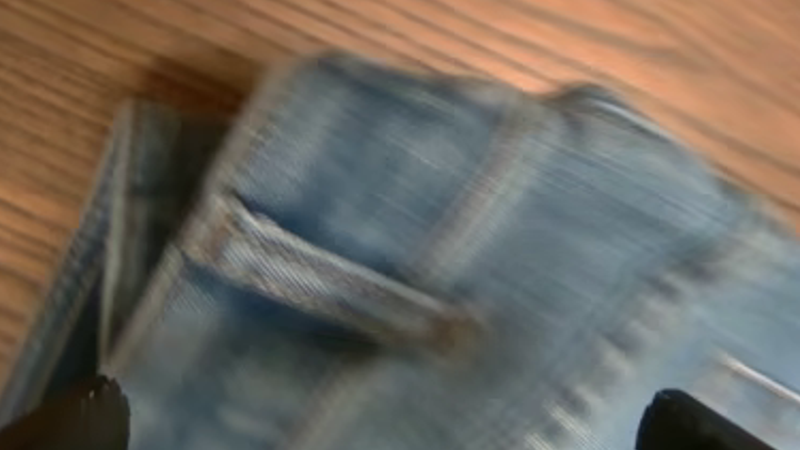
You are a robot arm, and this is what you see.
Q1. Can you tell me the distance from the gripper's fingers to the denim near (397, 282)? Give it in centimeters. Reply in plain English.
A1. The denim near (397, 282) sits 9.5 cm from the gripper's fingertips.

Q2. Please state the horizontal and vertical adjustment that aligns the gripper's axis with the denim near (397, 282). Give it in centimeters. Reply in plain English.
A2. To center the denim near (397, 282) on the tool axis, the gripper moves 0.3 cm to the right and 3.9 cm down.

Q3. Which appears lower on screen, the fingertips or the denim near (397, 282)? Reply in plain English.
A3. The fingertips are lower in the image.

